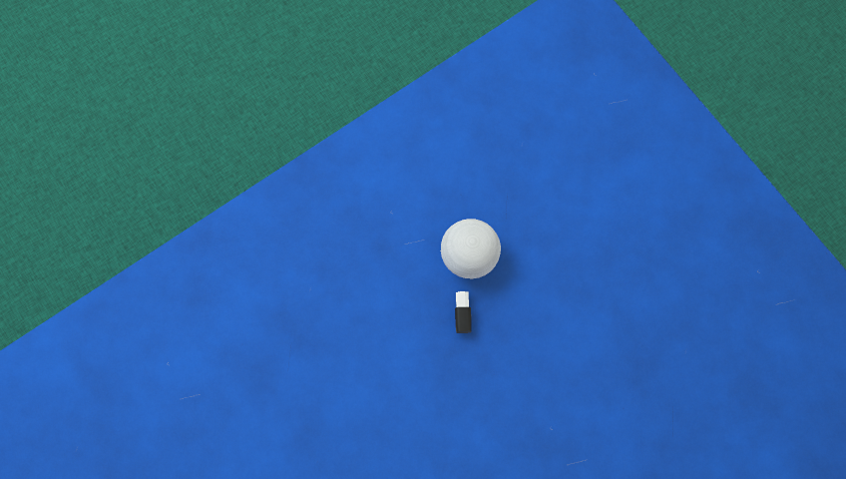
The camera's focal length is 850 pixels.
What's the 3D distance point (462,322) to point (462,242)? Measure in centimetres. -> 7.9 cm
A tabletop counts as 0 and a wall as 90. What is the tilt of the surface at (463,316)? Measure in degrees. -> 0°
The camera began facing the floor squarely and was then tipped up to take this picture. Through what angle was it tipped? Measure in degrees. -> 15°
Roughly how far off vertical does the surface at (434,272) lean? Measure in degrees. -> 90°
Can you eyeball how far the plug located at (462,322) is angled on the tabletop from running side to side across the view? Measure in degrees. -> 88°
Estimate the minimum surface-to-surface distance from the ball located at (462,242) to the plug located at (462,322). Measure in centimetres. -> 1.3 cm
